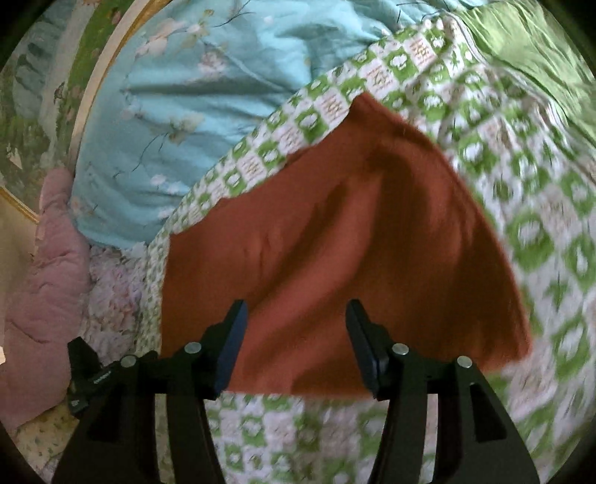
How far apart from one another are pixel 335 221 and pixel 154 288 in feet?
1.70

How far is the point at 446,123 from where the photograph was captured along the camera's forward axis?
0.602 ft

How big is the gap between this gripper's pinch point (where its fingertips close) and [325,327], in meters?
0.09

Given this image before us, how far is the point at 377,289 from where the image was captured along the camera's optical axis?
7.20 inches

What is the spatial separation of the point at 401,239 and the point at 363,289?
0.182 ft

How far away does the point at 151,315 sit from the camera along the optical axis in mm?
505

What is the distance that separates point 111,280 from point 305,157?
0.68 meters

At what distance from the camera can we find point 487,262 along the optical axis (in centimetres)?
11.3

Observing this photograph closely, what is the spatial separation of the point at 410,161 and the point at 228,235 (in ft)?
0.91

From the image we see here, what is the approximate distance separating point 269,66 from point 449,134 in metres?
0.25

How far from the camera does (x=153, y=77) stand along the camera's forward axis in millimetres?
245

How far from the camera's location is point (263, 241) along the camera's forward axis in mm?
314

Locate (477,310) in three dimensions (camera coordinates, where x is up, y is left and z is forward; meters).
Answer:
(-0.042, -0.117, 0.108)

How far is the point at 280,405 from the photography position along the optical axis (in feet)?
0.68

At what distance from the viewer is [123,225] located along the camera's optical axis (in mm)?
519

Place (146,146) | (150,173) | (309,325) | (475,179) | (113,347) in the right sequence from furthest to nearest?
(113,347), (150,173), (146,146), (309,325), (475,179)

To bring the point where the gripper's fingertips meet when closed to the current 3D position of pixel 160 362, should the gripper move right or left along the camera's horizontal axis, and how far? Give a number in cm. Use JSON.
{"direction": "left", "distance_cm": 5.4}

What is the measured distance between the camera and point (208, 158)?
1.295 feet

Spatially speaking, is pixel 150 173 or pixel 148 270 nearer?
pixel 150 173

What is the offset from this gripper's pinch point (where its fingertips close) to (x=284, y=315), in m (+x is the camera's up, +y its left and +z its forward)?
(-0.041, 0.013, 0.113)

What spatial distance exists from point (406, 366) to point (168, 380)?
8.4 centimetres

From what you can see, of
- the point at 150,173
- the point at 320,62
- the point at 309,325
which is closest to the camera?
the point at 309,325

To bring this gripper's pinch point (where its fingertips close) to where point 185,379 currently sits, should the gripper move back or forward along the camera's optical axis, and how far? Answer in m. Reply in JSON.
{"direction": "back", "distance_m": 0.069}

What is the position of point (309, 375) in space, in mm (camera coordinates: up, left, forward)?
(-125, -14, 194)

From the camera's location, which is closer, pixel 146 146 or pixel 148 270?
pixel 146 146

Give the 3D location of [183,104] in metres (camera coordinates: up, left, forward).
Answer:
(0.239, 0.191, 0.301)
